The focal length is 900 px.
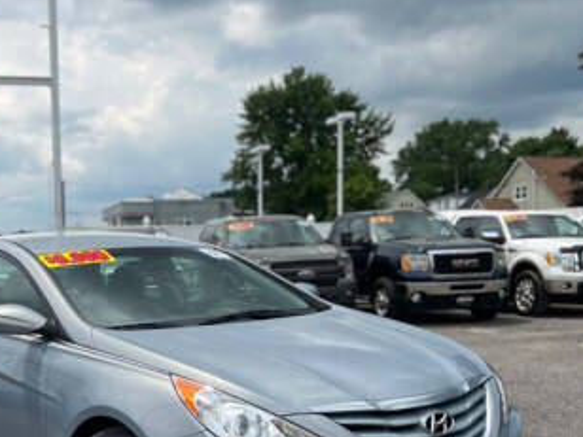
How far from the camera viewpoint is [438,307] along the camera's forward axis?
14.4 metres

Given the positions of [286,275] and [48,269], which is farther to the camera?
[286,275]

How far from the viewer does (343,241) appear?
53.0 feet

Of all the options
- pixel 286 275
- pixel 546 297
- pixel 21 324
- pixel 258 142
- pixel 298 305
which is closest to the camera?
pixel 21 324

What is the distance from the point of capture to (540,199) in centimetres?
7229

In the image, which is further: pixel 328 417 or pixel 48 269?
pixel 48 269

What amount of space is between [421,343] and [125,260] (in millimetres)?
1647

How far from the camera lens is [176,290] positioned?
471cm

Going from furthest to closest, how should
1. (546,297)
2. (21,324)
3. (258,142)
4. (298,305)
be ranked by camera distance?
(258,142), (546,297), (298,305), (21,324)

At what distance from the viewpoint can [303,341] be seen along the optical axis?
13.6 ft

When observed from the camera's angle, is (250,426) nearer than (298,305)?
Yes

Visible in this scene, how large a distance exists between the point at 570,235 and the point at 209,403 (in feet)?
47.3

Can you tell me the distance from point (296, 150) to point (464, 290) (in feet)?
200

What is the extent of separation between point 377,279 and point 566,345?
12.7 ft

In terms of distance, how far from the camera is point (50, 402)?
12.9 ft

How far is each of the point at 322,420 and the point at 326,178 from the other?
70.6m

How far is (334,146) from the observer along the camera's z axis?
75576mm

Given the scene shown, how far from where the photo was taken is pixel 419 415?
11.8 feet

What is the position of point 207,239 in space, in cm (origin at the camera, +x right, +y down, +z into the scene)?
(-149, 37, 1584)

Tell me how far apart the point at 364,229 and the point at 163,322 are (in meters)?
11.7

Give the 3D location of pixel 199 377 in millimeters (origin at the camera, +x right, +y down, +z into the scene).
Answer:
(-365, 634, 3530)

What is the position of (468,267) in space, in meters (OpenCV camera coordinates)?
(2.74, 0.79, 14.49)

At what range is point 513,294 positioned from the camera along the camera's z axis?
16.7 m
